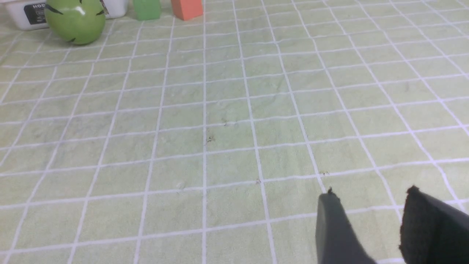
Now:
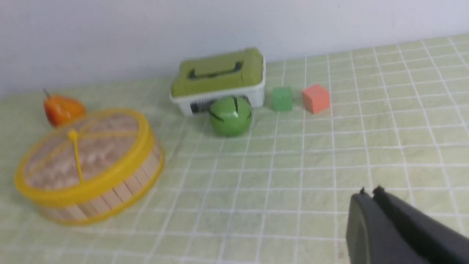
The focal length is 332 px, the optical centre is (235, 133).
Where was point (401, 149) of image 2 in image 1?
[276, 43]
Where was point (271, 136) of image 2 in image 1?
[132, 42]
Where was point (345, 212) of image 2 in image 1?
[215, 101]
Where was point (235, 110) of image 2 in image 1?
[79, 5]
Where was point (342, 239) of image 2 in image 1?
[212, 125]
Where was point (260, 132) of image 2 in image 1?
[119, 40]
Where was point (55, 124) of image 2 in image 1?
out of view
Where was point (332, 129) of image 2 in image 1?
[204, 32]
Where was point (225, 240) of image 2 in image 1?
[56, 147]
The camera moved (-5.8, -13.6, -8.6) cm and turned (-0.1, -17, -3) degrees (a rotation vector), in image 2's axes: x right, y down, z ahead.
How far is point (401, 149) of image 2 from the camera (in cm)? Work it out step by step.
In image 1: (276, 43)
Lens distortion: small
Corrected for the turn = (276, 43) rotated by (0.1, 17, 3) degrees = (388, 40)
Disparity in y = 40 - 149 = -109 px
Pixels from centre = 40 - 133 = -93 px
Depth = (focal length * move down - pixels from centre * move ahead) / disparity = (332 * (-13.6) - (-93) * (-8.6)) / (-109) = (-4515.2 - 799.8) / (-109) = -5315 / (-109) = 48.8 cm
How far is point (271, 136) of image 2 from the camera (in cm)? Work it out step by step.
In image 1: (132, 42)
Lens distortion: small
Corrected for the turn = (132, 42) rotated by (0.1, 17, 3) degrees = (238, 43)
Disparity in y = 43 - 136 = -93 px
Pixels from centre = 43 - 133 = -90 px
Depth = (focal length * move down - pixels from centre * move ahead) / disparity = (332 * (-13.6) - (-90) * (-8.6)) / (-93) = (-4515.2 - 774) / (-93) = -5289.2 / (-93) = 56.9 cm
